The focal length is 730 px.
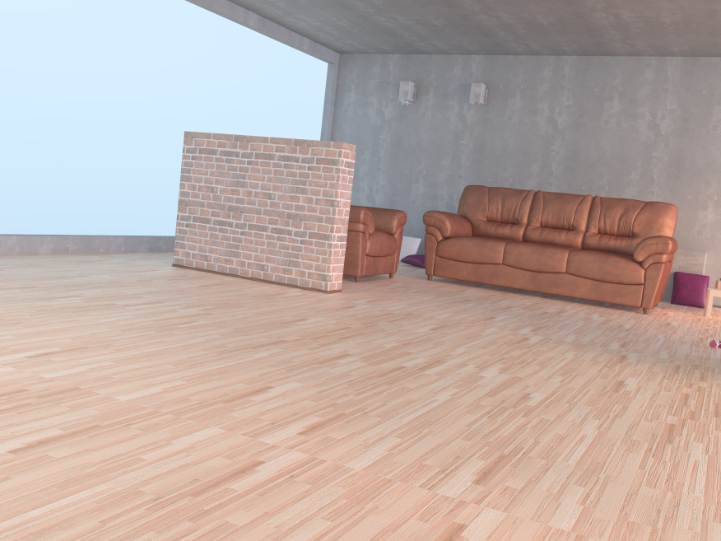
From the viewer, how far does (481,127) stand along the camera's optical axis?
8329 mm

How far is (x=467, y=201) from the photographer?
24.2ft

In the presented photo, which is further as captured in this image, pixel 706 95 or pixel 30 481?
pixel 706 95

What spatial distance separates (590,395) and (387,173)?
6249 millimetres

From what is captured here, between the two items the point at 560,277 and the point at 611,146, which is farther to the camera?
the point at 611,146

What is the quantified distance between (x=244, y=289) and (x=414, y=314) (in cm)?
116

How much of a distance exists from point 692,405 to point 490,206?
4.48 m

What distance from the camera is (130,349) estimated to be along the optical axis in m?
2.84

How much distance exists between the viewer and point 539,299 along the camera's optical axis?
20.5 feet

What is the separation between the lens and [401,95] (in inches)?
338

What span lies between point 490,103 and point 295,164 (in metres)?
3.81

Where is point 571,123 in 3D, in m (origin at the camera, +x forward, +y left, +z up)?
(7.87, -2.29, 1.60)

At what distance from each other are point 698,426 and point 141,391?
75.9 inches

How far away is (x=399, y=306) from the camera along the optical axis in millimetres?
4854

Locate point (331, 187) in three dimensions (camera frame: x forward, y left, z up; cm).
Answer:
(508, 20, 58)

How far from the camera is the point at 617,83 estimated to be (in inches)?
301

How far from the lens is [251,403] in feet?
7.54

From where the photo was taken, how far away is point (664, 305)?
270 inches

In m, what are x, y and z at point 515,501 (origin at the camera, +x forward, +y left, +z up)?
(1.74, -0.37, -0.55)

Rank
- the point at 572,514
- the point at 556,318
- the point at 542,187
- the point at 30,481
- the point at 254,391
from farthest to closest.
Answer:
the point at 542,187, the point at 556,318, the point at 254,391, the point at 572,514, the point at 30,481

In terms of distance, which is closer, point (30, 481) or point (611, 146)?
point (30, 481)

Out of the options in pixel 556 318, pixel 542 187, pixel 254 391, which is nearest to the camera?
pixel 254 391

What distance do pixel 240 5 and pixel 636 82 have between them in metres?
4.14
